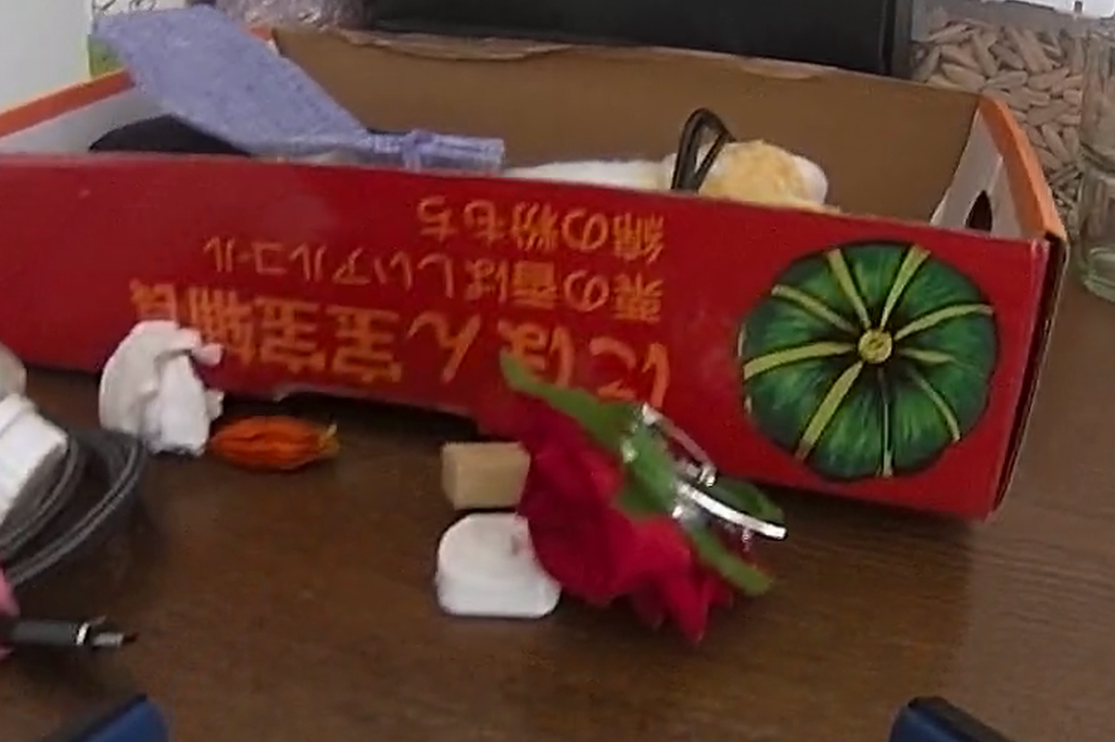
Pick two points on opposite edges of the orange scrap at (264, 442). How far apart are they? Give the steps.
True size ≈ 3.5 cm
Edge pixels: (211, 440), (339, 447)
Apparent size = √((339 - 211)² + (447 - 440)²) = 128 px
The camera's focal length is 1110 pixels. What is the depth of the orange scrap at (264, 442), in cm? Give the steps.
Distance from the camera = focal length × true size / apparent size = 1110 × 3.5 / 128 = 30.4 cm
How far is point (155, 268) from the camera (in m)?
0.29
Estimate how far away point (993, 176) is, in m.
0.33
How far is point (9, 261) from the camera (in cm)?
30.7
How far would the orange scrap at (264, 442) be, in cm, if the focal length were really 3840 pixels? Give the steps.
Distance from the camera = focal length × true size / apparent size = 3840 × 3.5 / 128 = 105.0 cm
